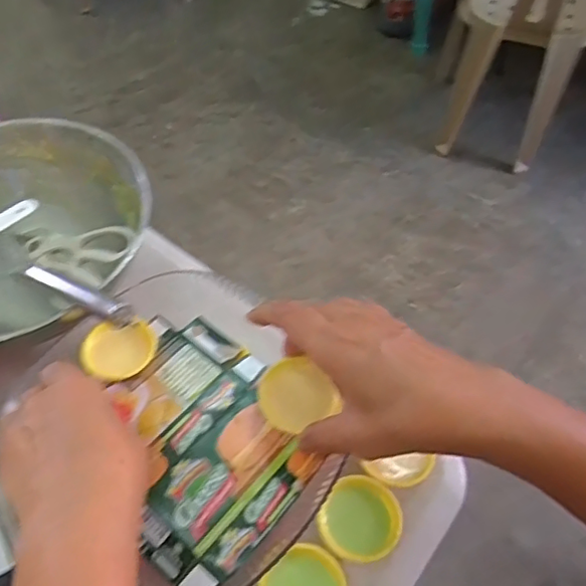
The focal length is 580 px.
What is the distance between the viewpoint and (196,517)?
1.324 ft

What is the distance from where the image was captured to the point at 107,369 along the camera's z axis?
45.0cm

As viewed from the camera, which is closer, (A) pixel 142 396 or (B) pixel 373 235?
(A) pixel 142 396

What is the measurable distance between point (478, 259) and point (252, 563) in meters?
1.290

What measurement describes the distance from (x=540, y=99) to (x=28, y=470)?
67.31 inches

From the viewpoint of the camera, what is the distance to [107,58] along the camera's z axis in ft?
6.592

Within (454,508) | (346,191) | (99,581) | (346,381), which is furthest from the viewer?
(346,191)

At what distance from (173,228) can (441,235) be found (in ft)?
2.447

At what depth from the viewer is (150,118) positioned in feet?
6.578

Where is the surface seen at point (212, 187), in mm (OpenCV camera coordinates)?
(-233, -306, 1661)

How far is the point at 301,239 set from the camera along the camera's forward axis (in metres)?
1.571

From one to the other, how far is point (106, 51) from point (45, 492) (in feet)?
6.685

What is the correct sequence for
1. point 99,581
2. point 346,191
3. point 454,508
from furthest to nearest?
point 346,191
point 454,508
point 99,581

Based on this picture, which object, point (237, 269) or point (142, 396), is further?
point (237, 269)

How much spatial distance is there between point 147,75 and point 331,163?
2.526ft

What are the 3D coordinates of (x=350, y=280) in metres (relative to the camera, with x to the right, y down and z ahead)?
(0.144, -0.032, 1.474)

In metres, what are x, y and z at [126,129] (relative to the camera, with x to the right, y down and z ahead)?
(-0.528, -0.518, 1.800)

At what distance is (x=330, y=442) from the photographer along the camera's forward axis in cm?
35.6

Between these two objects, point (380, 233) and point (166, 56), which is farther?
point (166, 56)

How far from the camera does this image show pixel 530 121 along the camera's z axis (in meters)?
1.705

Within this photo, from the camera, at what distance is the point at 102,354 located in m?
0.455

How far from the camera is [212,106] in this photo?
78.67 inches

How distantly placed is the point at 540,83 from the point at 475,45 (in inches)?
8.11
